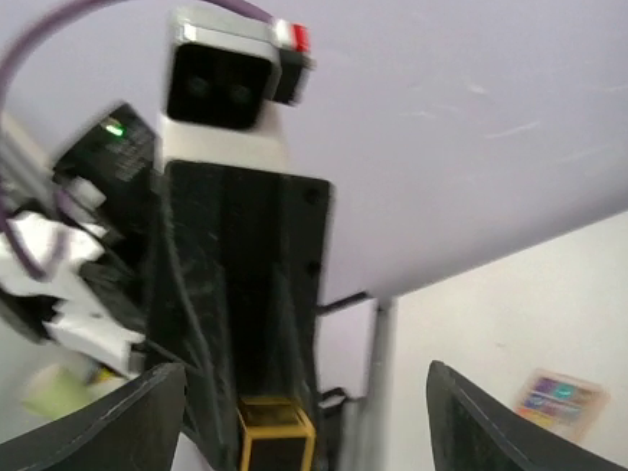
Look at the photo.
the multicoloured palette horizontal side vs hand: right
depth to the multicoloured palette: 50.3 centimetres
